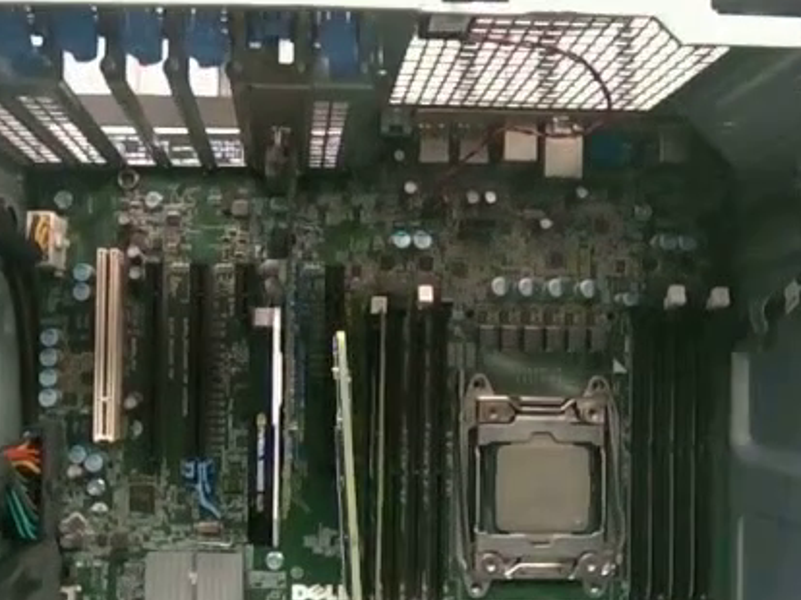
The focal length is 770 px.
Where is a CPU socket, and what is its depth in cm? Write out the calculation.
Location: (538, 473)
Opposite edges: (540, 397), (540, 579)
Span in the image = 579 - 397 = 182 px
Actual span ≈ 8.3 cm
Distance from the camera = focal length · actual span / span in the image = 770 · 8.3 / 182 = 35.1 cm
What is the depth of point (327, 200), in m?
0.357
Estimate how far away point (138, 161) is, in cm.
34.1
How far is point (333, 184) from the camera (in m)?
0.357
